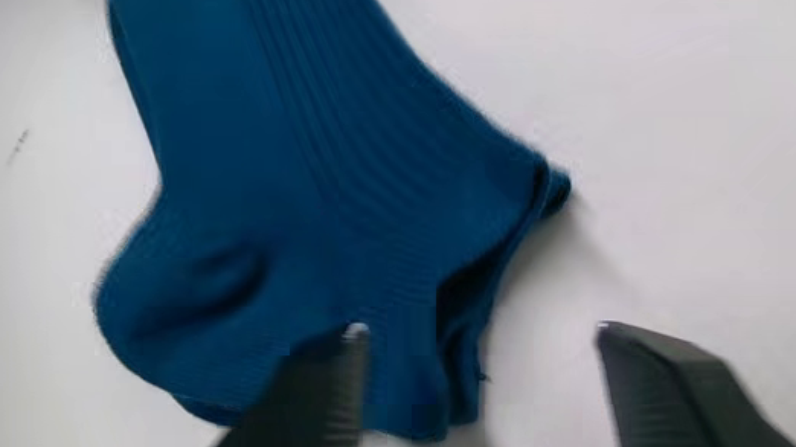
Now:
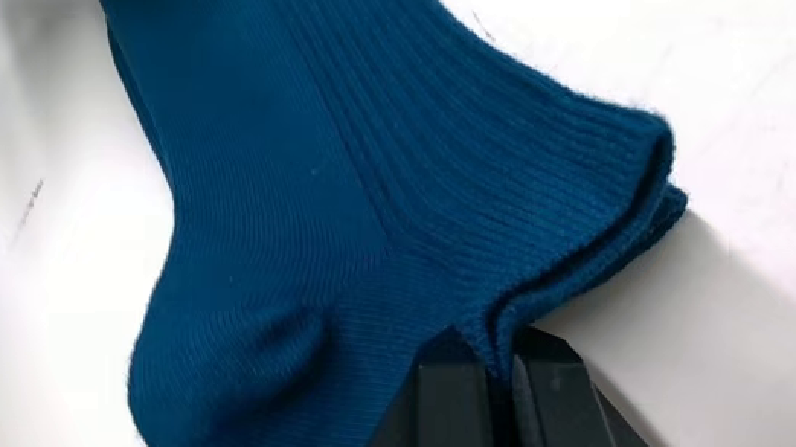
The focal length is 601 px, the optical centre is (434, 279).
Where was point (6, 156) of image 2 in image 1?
out of view
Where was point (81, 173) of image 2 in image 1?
[63, 127]
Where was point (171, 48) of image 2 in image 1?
[150, 34]
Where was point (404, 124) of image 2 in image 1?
[324, 127]
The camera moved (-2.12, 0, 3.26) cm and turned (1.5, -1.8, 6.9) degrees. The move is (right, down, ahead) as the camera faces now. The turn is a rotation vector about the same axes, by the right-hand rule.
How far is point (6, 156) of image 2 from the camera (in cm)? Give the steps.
In image 1: out of view, so can't triangulate
Depth ≈ 18.2 cm
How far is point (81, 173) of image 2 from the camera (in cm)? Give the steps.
In image 1: (63, 127)
Lens distortion: small
Without the rotation = (63, 127) rotated by (-1.5, 1.8, -6.9) degrees = (76, 190)
Shift in y = 190 − 173 = 17 px
Pixels from centre = 190 − 279 = -89 px
Depth = (focal length × move down − pixels from centre × move ahead) ÷ shift = (601 × 0 − (-89) × 3.26) ÷ 17 = (0 − (-290.14)) ÷ 17 = 290.14 ÷ 17 = 17.1 cm
